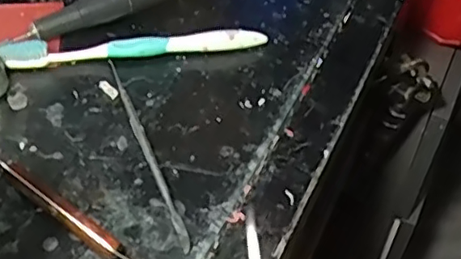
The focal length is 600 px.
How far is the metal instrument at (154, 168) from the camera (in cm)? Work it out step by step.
Edges: (109, 61), (189, 251)
Physical size parallel to the image plane ≈ 12.6 cm
Apparent size = √((189 - 109)² + (251 - 61)²) = 206 px
Distance from the camera = focal length · physical size / apparent size = 600 · 12.6 / 206 = 36.7 cm
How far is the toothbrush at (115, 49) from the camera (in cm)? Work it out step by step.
Edges: (0, 57), (261, 34)
Physical size parallel to the image plane ≈ 18.7 cm
Apparent size = √((261 - 0)² + (57 - 34)²) = 262 px
Distance from the camera = focal length · physical size / apparent size = 600 · 18.7 / 262 = 42.8 cm
